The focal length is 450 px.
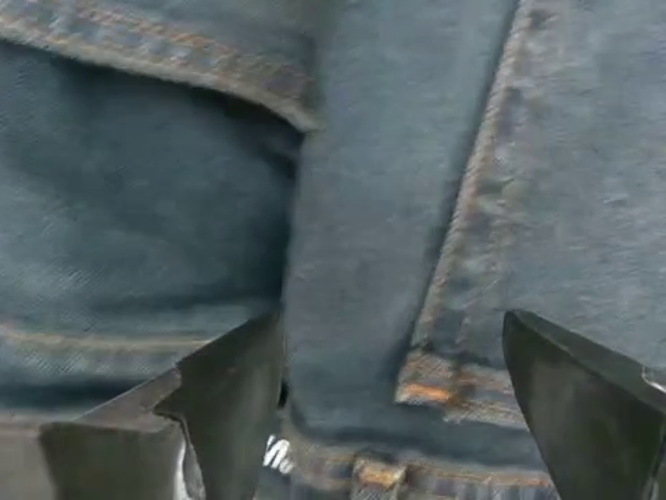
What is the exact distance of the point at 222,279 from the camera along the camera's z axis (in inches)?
5.81

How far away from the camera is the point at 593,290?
0.142 metres

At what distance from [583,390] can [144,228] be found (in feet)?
0.411

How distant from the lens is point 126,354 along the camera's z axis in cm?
14.0

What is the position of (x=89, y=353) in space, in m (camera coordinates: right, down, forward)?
(-0.074, 0.032, 0.139)

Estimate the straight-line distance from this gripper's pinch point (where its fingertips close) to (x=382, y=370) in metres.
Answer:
0.043

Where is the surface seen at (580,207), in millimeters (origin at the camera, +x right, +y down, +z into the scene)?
(79, -14, 140)

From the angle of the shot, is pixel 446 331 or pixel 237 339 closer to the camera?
pixel 237 339

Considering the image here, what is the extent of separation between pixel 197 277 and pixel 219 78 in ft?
0.201

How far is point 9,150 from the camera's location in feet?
0.430

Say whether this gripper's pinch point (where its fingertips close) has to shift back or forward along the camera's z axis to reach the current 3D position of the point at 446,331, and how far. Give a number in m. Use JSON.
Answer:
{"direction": "forward", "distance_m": 0.036}

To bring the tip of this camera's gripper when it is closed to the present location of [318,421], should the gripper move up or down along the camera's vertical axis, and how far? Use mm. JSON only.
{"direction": "down", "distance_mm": 36}

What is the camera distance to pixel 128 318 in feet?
0.463

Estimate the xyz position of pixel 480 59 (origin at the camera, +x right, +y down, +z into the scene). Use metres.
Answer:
(0.045, -0.058, 0.134)

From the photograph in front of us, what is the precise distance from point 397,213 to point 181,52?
0.262 ft

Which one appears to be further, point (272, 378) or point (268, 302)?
point (268, 302)

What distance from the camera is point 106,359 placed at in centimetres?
14.0

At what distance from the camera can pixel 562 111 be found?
5.38 inches

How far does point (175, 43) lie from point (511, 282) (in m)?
0.126

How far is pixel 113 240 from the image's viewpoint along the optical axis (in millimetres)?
139

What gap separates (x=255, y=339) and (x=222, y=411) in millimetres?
19

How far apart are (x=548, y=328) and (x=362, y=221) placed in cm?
6.8

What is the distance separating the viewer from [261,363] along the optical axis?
87mm

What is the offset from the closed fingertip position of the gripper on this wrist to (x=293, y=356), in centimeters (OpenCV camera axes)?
(-2.8, 1.4, 4.0)

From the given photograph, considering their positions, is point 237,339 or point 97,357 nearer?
point 237,339
